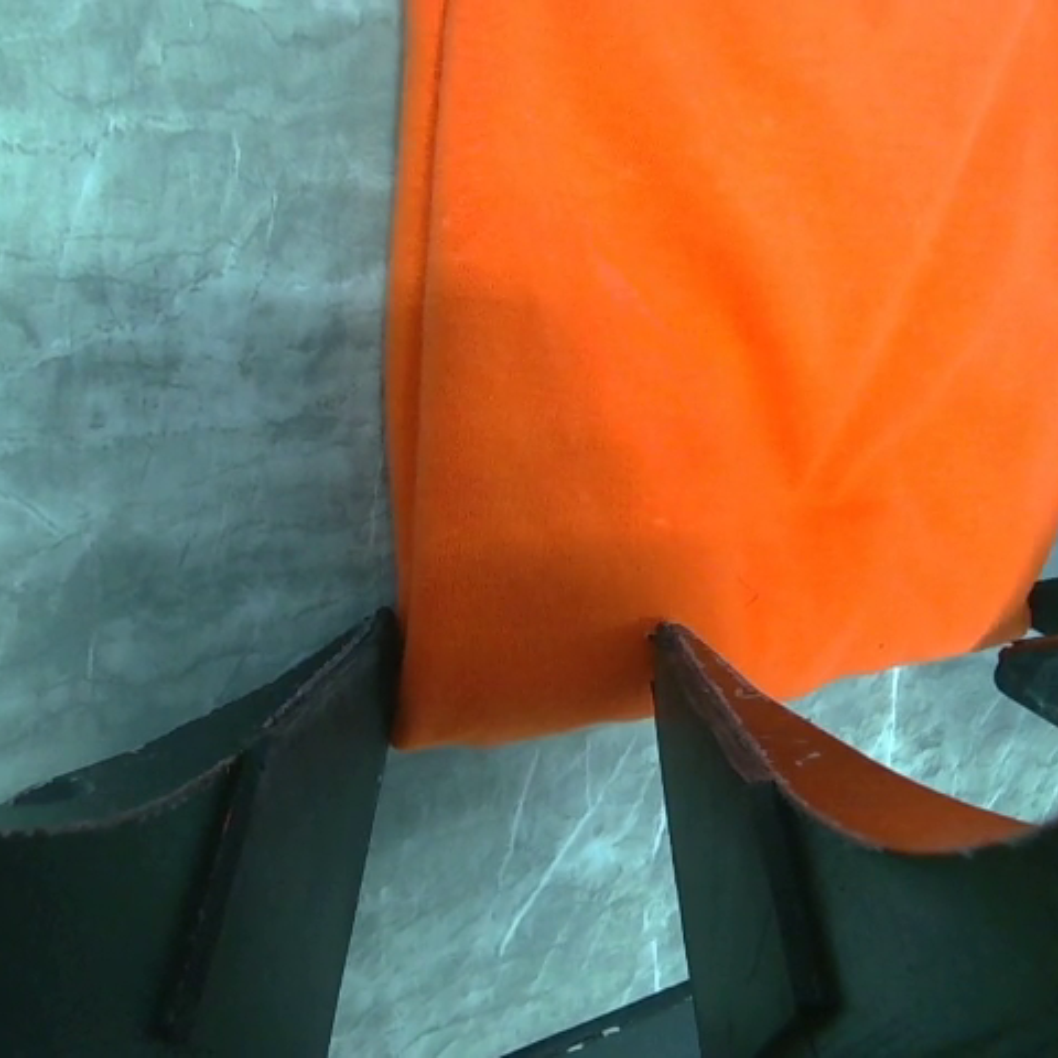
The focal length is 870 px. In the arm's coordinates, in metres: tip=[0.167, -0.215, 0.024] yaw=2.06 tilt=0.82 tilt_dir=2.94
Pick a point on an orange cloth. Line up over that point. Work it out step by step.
Orange cloth: at (774, 285)
Going straight down, the gripper lands at: (513, 632)
Offset right in the picture ≈ 0.056 m
Offset up in the picture ≈ 0.059 m
Picture right, in the arm's axes = (cos(yaw), sin(yaw)) = (cos(2.06), sin(2.06)) = (-0.470, 0.883)
Picture up, in the arm's axes = (-sin(yaw), cos(yaw)) = (-0.883, -0.470)
Move = offset right * picture right + offset up * picture up = 0.056 * (-0.470, 0.883) + 0.059 * (-0.883, -0.470) = (-0.078, 0.022) m
Goal = tip + move = (0.167, -0.215) + (-0.078, 0.022) = (0.089, -0.193) m
Distance to move = sqrt((-0.078)^2 + 0.022^2) = 0.081 m
Lined up before the move (within 0.02 m)? 0.081 >= 0.02, so no
